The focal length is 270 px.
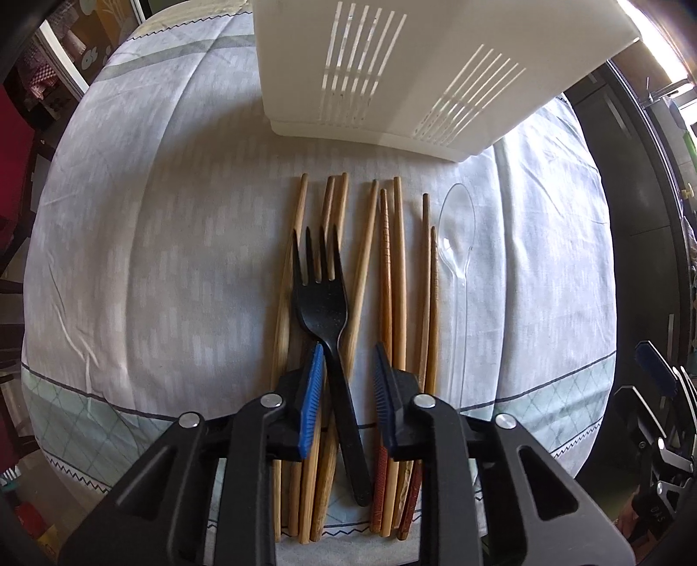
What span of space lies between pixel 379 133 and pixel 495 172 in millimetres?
98

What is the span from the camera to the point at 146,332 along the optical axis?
0.388 ft

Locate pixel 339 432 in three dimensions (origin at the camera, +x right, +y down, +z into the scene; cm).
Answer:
(-0.4, 7.7, 12.6)

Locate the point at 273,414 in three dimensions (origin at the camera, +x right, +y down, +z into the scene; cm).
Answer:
(-2.2, 3.9, 7.2)

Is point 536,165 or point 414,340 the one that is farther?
point 536,165

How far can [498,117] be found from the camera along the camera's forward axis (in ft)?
0.330

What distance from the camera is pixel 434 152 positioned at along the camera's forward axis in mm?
150

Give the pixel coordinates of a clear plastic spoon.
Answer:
[455,243]

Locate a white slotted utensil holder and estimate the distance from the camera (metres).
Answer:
(392, 73), 0.085 metres

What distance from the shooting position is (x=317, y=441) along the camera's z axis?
128 mm

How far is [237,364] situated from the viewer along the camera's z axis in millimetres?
127

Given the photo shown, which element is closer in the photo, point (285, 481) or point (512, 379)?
point (285, 481)

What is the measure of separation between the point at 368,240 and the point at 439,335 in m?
0.068

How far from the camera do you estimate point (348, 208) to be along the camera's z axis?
0.144 meters

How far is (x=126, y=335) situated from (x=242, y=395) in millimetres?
80

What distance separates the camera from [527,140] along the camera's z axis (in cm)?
18.0

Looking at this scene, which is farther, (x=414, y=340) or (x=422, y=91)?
(x=414, y=340)

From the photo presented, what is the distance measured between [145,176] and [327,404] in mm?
175

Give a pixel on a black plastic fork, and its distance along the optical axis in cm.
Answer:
(324, 304), 13.0 cm

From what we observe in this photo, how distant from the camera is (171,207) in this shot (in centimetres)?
12.6
